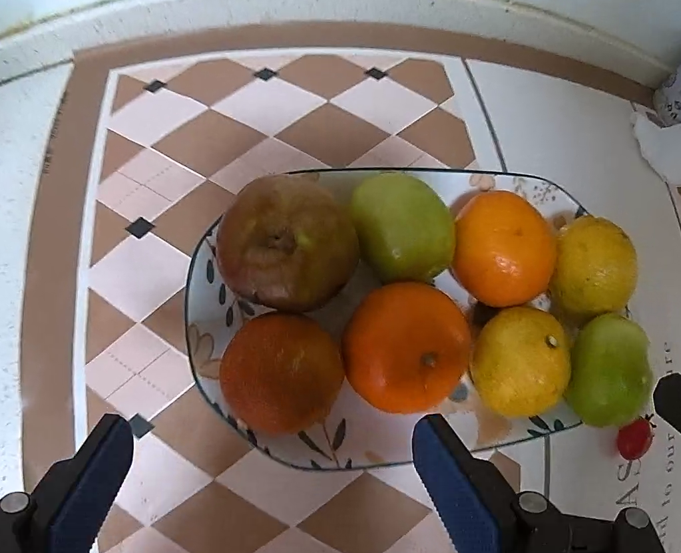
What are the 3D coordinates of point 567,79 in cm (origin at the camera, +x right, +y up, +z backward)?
(23.4, 19.6, -32.9)

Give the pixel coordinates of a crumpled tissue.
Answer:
(668,147)

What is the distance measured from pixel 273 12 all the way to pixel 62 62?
0.624 feet

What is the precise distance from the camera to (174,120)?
25.5 centimetres

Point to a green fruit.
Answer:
(608, 370)

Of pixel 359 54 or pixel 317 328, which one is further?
pixel 359 54

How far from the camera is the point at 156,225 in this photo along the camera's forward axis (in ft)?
0.759

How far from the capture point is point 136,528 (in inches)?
7.07

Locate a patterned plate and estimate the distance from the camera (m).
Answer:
(205, 280), 0.202 m

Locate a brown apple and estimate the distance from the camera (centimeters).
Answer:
[288, 243], 16.6 centimeters

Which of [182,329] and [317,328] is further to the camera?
[182,329]

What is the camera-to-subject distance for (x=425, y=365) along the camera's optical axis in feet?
0.565

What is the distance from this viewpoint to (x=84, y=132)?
244 mm

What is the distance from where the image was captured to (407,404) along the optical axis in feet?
0.580

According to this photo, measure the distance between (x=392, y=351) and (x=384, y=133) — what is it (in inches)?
6.49

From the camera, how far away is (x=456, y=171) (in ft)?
0.777

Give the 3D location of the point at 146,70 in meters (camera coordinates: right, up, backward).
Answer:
(-0.144, 0.167, -0.265)

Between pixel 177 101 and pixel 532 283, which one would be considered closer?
pixel 532 283

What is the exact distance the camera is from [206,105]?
0.856 ft

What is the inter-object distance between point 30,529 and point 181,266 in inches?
7.42

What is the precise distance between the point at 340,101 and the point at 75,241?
8.09 inches
